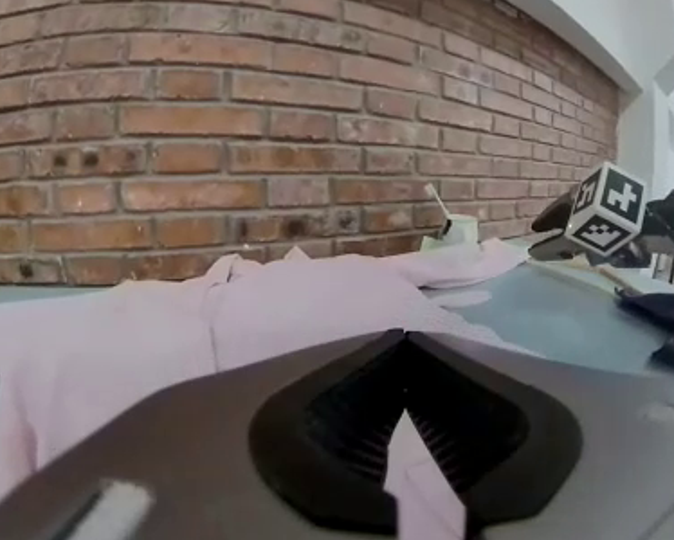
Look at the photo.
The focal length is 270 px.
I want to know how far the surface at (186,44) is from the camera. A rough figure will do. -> 33 centimetres
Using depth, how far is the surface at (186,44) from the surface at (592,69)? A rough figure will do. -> 139 centimetres
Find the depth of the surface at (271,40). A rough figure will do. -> 36 centimetres
